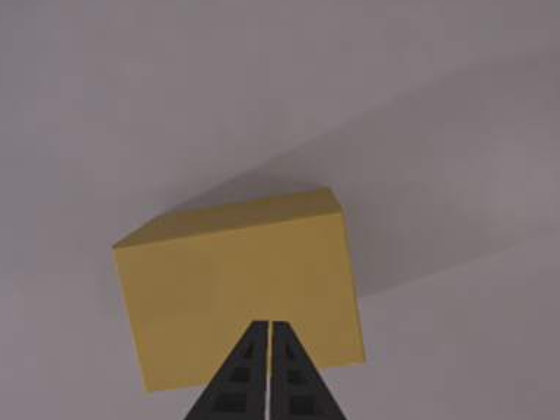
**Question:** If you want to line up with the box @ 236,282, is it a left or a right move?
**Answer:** left

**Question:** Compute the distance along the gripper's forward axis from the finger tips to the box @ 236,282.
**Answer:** 36 millimetres

